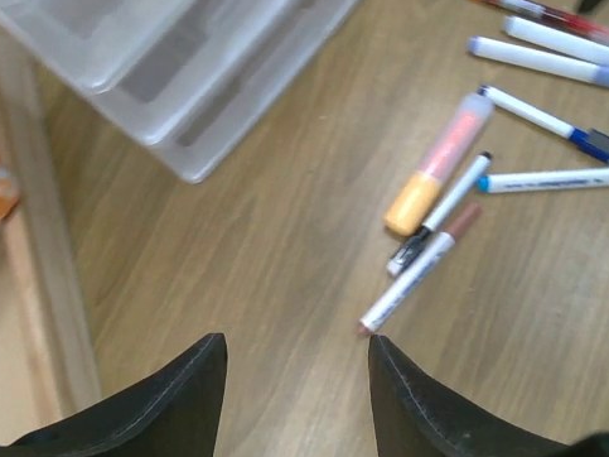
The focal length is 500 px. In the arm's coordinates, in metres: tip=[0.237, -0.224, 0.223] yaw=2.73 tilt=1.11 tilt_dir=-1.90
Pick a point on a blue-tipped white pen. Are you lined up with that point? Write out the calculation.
Blue-tipped white pen: pixel (595, 144)
Spot straight below the gripper: (358, 376)
Error right in the picture ≈ 0.170 m
Error up in the picture ≈ 0.154 m
Picture right, in the arm's axes = (cos(yaw), sin(yaw)) = (cos(2.73), sin(2.73)) = (-0.916, 0.400)
Picture up, in the arm's axes = (-sin(yaw), cos(yaw)) = (-0.400, -0.916)
Move = error right * picture right + error up * picture up = 0.170 * (-0.916, 0.400) + 0.154 * (-0.400, -0.916) = (-0.217, -0.073) m
Target = tip + move = (0.237, -0.224) + (-0.217, -0.073) = (0.020, -0.297) m
Distance to move = sqrt((-0.217)^2 + (-0.073)^2) = 0.229 m
Lined up (within 0.02 m)? 0.229 >= 0.02, so no
